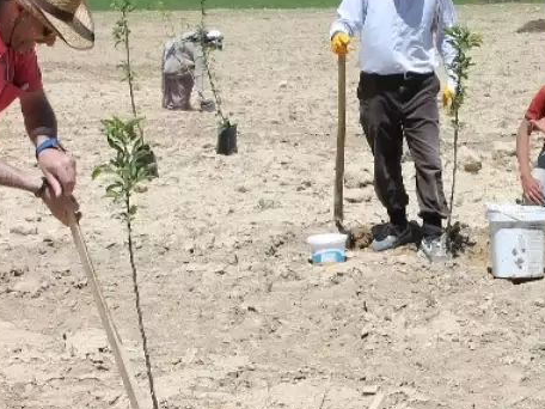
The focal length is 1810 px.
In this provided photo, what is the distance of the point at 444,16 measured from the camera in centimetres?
1074

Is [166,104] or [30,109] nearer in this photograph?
[30,109]

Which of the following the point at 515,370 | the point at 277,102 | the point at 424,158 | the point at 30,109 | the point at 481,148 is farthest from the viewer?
the point at 277,102

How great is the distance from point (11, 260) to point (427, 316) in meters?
2.81

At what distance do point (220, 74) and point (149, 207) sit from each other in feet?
24.4

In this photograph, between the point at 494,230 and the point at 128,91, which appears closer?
the point at 494,230

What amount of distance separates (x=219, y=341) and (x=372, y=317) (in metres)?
0.86

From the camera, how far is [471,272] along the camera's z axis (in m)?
10.5

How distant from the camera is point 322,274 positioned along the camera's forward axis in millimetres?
10553

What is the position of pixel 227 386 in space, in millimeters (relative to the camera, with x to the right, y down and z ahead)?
(-214, 879, 8792)

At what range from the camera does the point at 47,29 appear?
279 inches

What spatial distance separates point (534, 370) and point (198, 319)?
197 cm

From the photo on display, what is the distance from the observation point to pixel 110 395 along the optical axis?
28.8 ft

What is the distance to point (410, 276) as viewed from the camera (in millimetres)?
10465

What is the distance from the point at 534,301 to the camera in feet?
32.5

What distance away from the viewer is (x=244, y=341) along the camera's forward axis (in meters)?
9.48

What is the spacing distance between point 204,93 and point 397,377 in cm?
922

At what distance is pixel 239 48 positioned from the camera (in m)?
21.9

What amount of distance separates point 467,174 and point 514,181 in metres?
0.45

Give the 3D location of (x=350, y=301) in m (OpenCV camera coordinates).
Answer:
(0.43, 0.54, 10.04)

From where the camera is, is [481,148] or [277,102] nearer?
[481,148]

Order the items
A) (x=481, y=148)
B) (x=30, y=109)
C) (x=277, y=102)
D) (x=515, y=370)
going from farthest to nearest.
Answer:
(x=277, y=102) > (x=481, y=148) > (x=515, y=370) > (x=30, y=109)

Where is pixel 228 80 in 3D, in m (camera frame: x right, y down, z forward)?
(-0.46, -1.30, 19.03)
